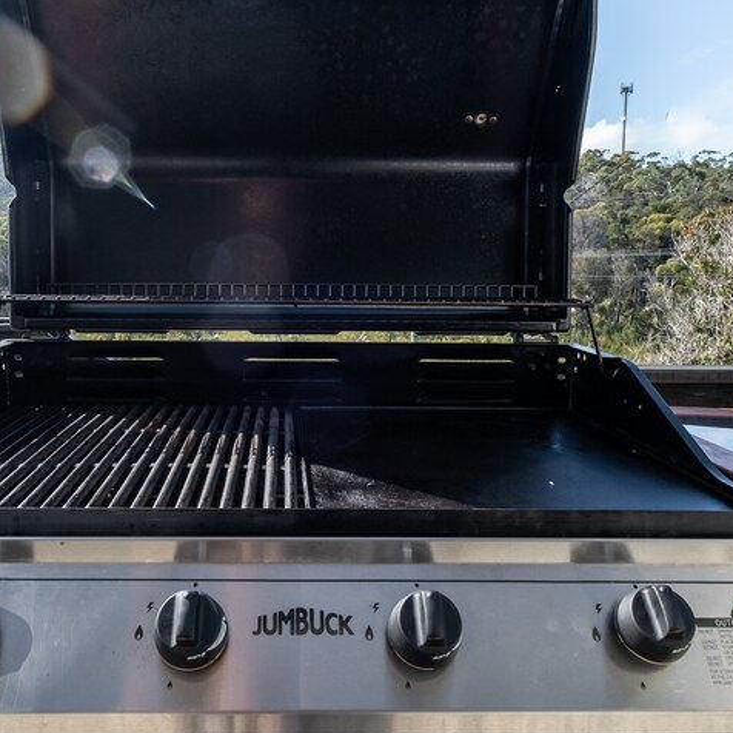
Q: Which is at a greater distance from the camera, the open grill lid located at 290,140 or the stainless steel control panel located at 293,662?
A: open grill lid
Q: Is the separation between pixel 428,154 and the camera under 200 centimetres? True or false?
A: True.
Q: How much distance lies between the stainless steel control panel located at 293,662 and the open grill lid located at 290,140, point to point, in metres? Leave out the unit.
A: 0.680
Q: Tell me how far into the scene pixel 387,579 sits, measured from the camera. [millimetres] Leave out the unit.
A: 663
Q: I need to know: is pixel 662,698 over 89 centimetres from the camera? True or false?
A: False.
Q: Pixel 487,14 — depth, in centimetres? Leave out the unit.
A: 99.0
